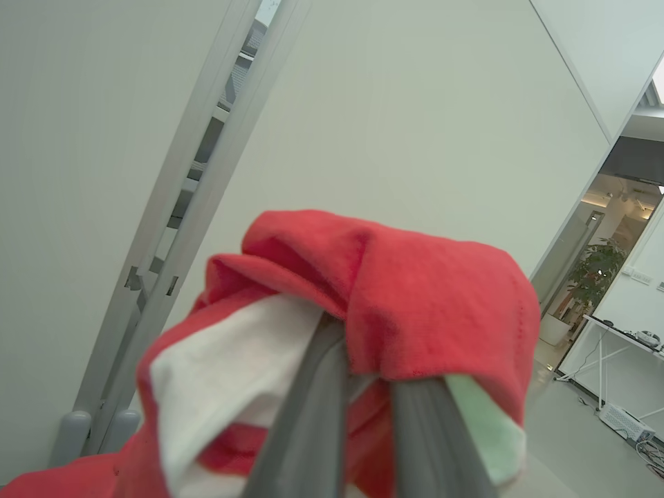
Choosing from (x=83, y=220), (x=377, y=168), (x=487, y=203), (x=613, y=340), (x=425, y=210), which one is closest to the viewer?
(x=83, y=220)

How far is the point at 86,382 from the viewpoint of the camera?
1.799 ft

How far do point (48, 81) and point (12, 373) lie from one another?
0.404 metres

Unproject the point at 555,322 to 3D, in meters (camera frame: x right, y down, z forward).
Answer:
(2.756, 0.912, 3.944)

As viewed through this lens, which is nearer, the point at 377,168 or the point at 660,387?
the point at 377,168

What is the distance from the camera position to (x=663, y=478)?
206.9cm

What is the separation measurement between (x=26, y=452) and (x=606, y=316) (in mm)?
3865

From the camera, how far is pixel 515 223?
3.025ft

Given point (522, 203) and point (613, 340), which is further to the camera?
point (613, 340)

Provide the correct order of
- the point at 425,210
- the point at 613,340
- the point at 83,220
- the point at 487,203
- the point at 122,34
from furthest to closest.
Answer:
the point at 613,340
the point at 487,203
the point at 425,210
the point at 83,220
the point at 122,34

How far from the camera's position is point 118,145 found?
1.473ft

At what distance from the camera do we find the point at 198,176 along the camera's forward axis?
51.2 centimetres

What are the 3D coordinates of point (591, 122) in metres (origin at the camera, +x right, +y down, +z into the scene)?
(0.747, -0.365, 0.905)

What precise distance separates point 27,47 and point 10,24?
2.4 cm

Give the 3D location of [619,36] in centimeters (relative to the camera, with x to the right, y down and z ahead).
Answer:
(75.4, -56.1, 80.1)

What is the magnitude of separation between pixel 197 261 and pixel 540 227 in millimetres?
966

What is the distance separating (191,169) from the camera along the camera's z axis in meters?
0.503

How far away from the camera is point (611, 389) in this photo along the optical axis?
277.9 cm

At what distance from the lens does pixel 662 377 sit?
248.8cm

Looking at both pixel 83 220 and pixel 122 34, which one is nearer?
pixel 122 34

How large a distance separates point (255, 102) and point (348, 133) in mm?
163

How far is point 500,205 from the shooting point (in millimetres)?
856

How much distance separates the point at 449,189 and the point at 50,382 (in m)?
0.797
